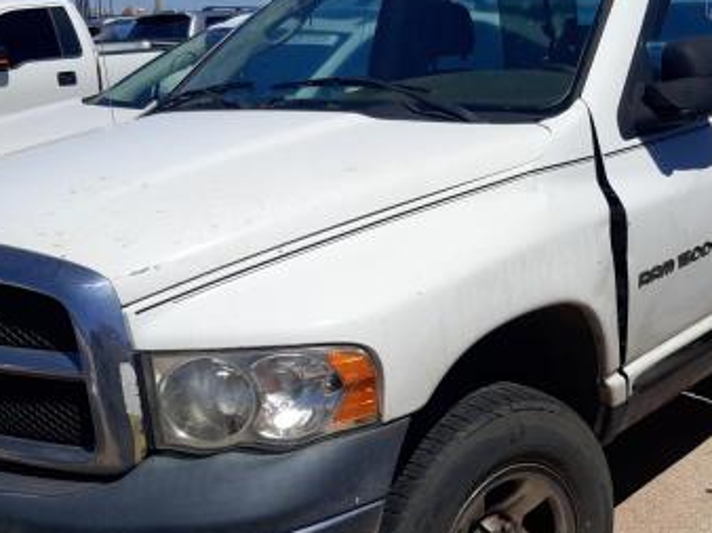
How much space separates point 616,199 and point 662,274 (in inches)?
12.5

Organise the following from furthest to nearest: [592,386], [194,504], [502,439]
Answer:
[592,386] → [502,439] → [194,504]

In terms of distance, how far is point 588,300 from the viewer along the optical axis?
2.70 m

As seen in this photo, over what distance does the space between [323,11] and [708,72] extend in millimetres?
1461

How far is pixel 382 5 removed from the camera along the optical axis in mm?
3676

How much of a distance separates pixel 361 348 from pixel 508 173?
0.74 meters

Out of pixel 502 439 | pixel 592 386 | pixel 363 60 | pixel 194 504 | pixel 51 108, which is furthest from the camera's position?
pixel 51 108

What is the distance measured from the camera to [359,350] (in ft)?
6.96

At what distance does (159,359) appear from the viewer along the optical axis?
2.06 metres

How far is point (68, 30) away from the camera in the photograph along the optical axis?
10.9 metres

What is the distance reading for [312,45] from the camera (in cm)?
370

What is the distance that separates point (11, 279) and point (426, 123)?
48.4 inches

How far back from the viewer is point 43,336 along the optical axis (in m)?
2.16

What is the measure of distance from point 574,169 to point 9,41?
8.94 m

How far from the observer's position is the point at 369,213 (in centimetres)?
236

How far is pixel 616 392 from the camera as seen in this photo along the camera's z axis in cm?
290

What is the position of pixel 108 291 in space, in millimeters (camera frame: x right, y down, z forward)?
(-481, 50, 2064)

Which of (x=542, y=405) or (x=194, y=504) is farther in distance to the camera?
(x=542, y=405)

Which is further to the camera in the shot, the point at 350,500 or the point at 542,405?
the point at 542,405

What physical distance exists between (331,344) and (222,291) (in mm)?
249

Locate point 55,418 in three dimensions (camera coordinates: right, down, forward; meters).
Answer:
(-0.61, 0.31, 2.17)

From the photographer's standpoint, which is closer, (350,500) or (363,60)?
(350,500)

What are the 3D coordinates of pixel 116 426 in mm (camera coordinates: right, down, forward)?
(-464, 312, 2048)
